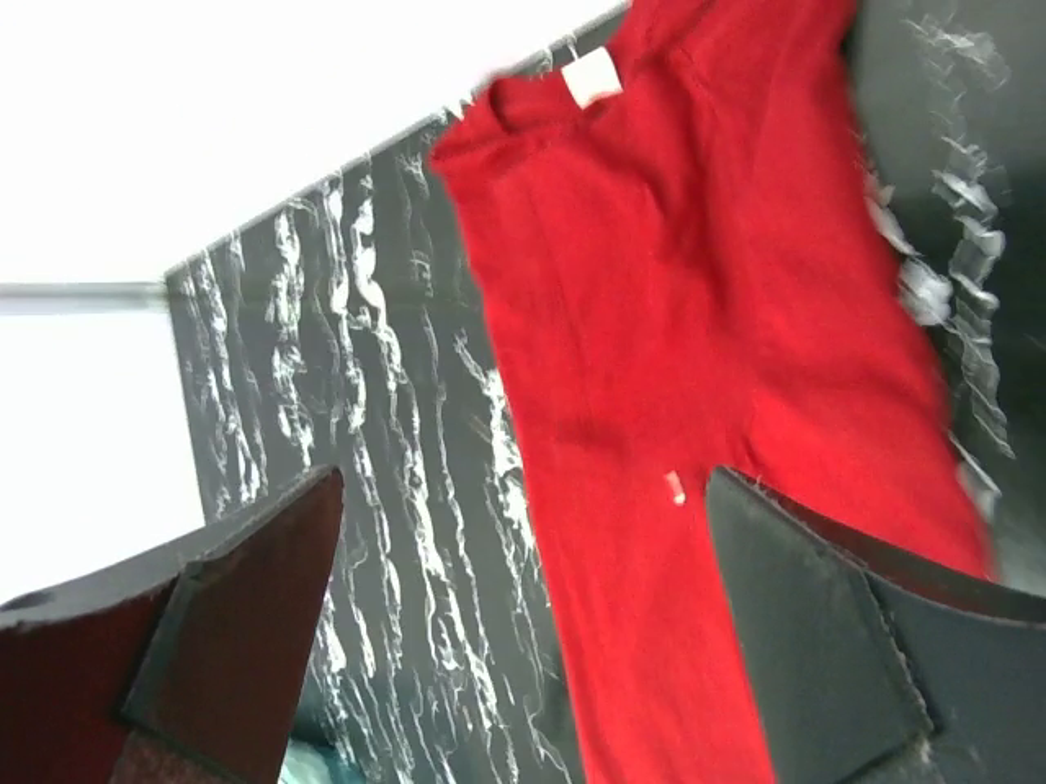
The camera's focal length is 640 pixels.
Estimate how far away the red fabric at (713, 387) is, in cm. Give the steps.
Physical size: about 23.1 cm
Edges: (519, 436), (922, 336)
Size in pixels = sqrt((922 - 519)^2 + (436 - 336)^2) = 415 px
Distance from the camera = focal length * physical size / size in pixels = 640 * 23.1 / 415 = 35.6 cm
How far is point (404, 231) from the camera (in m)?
0.468
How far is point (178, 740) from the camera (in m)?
0.081
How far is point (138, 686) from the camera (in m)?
0.072
